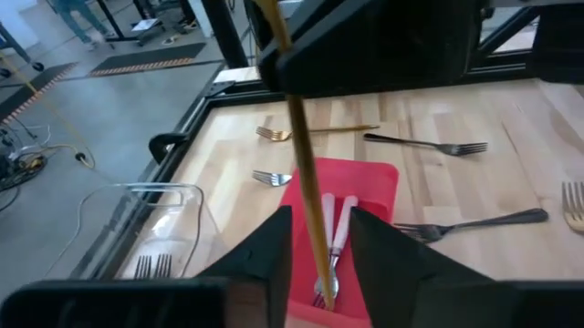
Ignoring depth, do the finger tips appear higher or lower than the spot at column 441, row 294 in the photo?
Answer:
Higher.
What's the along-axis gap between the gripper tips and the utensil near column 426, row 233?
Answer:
Roughly 0.205 m.
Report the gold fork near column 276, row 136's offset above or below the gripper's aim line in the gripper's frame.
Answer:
Down 0.076 m.
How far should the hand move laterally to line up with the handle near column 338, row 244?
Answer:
Right 0.041 m.
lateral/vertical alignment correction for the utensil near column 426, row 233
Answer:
Right 0.146 m; down 0.139 m.
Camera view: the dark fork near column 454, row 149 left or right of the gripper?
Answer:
Right.
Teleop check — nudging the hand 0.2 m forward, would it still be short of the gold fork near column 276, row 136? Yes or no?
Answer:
Yes.
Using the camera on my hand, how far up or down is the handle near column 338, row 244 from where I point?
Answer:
Down 0.152 m.
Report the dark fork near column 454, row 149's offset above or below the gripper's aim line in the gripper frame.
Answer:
Down 0.068 m.
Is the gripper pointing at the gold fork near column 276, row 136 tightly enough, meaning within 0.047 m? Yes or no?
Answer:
No.
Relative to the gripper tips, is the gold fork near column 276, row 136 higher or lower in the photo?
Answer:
Higher.
